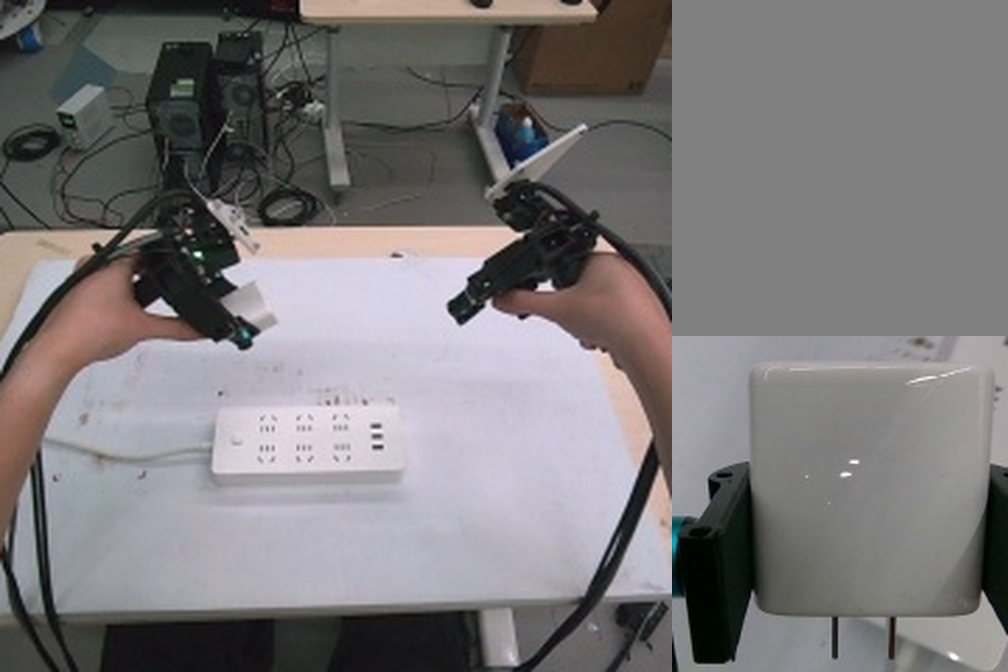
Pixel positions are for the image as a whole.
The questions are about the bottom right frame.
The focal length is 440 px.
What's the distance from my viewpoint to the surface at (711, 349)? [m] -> Approximately 0.298 m.
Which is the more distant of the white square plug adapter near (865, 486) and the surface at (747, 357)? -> The surface at (747, 357) is deeper.
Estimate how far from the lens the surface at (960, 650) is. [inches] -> Close to 9.4 in.
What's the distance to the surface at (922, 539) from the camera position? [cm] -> About 9.1 cm from the camera.
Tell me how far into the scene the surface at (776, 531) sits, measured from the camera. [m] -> Around 0.091 m.
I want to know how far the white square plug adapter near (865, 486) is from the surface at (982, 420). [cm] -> Looks like 2.7 cm.
